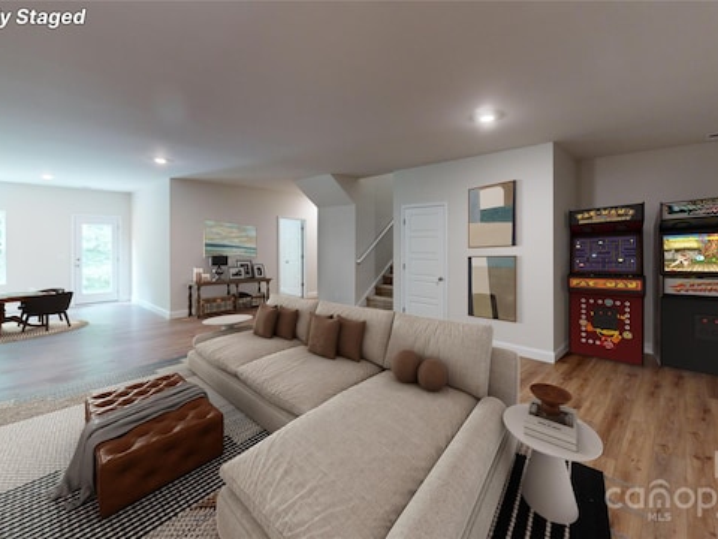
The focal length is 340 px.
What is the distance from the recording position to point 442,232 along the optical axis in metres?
4.75

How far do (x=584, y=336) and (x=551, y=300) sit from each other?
2.15 feet

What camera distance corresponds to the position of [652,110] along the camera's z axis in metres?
2.71

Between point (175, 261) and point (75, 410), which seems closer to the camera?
point (75, 410)

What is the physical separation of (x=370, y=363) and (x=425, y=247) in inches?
106

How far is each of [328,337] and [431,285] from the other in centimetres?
256

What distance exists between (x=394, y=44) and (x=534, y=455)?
8.19ft

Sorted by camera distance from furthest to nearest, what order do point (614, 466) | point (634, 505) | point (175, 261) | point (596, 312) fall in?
1. point (175, 261)
2. point (596, 312)
3. point (614, 466)
4. point (634, 505)

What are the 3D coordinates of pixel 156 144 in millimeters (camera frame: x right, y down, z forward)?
(-2392, -1511, 4318)

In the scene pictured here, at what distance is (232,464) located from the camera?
147 centimetres

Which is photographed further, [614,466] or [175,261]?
[175,261]

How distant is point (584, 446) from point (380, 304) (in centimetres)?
459

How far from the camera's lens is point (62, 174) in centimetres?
628

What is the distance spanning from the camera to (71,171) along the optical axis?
6003mm

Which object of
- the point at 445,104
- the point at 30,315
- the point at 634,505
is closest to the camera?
the point at 634,505

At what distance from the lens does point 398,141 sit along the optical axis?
3872mm

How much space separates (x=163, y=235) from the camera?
692cm

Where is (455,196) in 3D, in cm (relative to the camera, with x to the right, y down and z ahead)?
(139, -102, 460)

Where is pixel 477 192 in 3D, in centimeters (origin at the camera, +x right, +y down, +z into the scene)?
(162, -103, 434)

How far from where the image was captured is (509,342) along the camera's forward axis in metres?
4.16

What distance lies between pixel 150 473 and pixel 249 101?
2.73m

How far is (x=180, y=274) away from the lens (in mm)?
6810

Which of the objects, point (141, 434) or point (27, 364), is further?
point (27, 364)
